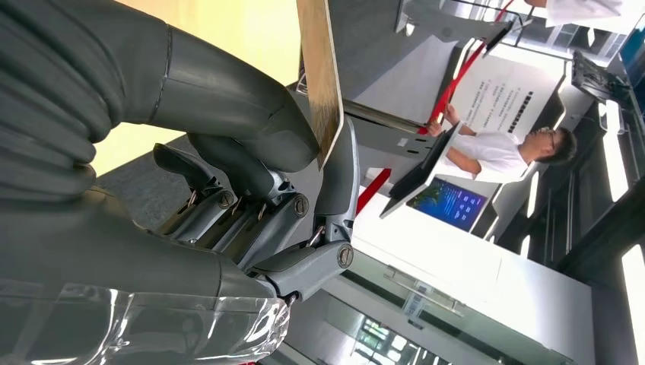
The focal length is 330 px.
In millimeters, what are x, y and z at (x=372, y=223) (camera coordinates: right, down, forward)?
(537, 385, 3463)

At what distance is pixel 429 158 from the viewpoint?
130.4 cm

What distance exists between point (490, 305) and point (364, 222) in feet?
4.508

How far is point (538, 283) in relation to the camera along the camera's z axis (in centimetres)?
304.2

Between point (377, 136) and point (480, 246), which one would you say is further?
point (480, 246)

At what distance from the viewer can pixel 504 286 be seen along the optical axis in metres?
3.011

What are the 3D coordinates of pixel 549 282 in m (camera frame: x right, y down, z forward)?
(2.144, 0.900, 3.046)

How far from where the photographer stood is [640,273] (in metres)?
2.418

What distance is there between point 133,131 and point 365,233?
3.133 meters

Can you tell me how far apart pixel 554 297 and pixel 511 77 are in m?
4.459

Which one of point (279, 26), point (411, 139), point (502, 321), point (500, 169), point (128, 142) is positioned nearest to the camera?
point (128, 142)

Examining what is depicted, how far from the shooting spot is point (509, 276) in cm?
308.1

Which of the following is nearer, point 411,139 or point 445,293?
point 411,139

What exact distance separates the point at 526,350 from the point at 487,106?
4754 mm

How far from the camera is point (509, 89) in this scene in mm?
5994

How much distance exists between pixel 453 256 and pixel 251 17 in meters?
3.222

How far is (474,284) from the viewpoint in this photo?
302.2 cm

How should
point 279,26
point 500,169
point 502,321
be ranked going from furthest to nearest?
1. point 502,321
2. point 500,169
3. point 279,26

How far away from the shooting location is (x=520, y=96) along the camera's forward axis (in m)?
5.939

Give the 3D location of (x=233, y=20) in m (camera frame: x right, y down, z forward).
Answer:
(-0.117, -0.222, 0.435)

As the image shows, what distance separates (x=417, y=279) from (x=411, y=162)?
81.07 inches

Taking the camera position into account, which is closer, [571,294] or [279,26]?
[279,26]

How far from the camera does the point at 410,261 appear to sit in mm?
3176
